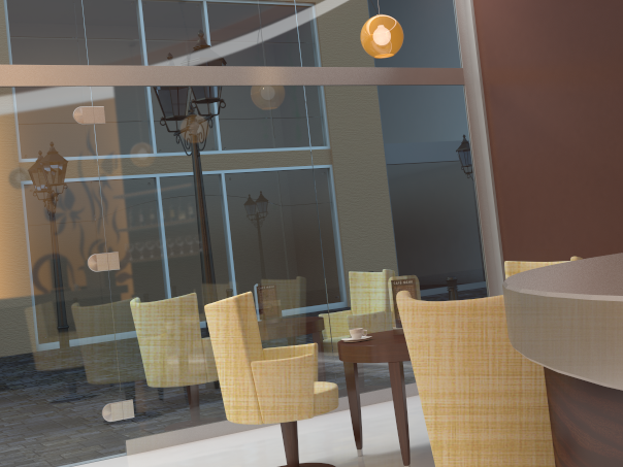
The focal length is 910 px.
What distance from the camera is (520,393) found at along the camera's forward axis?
2926 millimetres

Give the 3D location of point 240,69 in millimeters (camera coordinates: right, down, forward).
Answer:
(-522, -1215, 6767)

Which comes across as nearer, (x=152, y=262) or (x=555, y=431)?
(x=555, y=431)

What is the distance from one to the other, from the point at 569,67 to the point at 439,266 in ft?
6.20

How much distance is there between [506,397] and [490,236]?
490cm

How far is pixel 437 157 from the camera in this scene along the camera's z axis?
755 cm

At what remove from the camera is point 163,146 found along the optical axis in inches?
254

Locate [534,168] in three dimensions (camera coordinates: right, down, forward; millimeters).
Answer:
(1782, -519, 7235)

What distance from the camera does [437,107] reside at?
759 centimetres

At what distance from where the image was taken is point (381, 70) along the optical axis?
24.1ft

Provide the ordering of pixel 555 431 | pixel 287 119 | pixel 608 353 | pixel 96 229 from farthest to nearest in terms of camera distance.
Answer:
1. pixel 287 119
2. pixel 96 229
3. pixel 555 431
4. pixel 608 353

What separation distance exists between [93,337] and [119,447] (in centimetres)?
75

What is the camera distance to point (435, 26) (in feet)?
25.1

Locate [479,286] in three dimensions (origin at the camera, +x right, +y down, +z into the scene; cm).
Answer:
(141, 44, 764)

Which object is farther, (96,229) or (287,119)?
(287,119)

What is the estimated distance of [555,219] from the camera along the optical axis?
23.2ft

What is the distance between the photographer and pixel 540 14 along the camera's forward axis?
7014 millimetres

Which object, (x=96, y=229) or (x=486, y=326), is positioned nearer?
(x=486, y=326)

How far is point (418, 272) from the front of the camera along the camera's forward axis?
7.37 m

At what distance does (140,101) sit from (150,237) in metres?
0.95

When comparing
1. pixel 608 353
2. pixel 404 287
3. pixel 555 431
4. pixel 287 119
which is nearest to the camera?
pixel 608 353

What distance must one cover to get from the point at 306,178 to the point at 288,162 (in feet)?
0.64

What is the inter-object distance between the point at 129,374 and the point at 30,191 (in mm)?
1385
